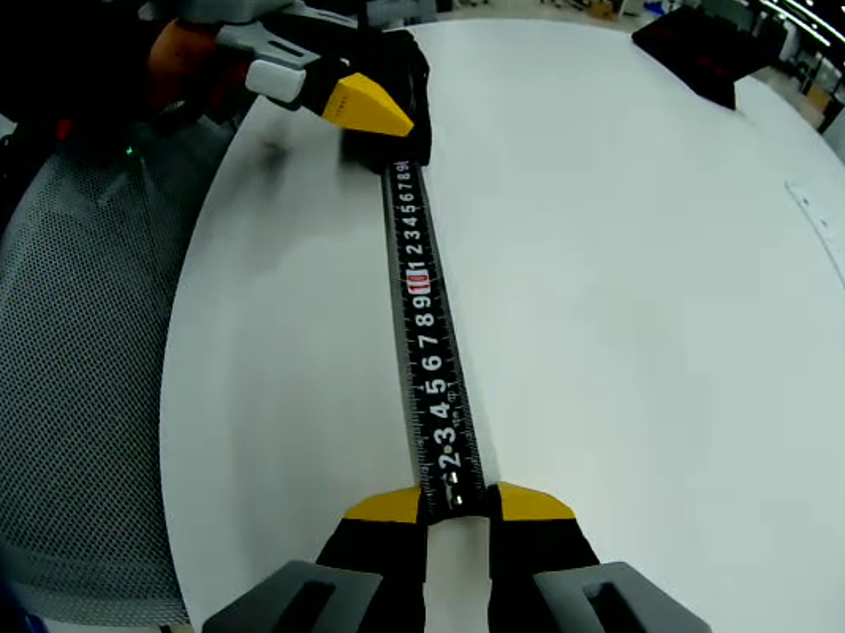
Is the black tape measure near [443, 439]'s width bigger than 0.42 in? yep
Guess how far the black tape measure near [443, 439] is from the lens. 11.2 cm from the camera.
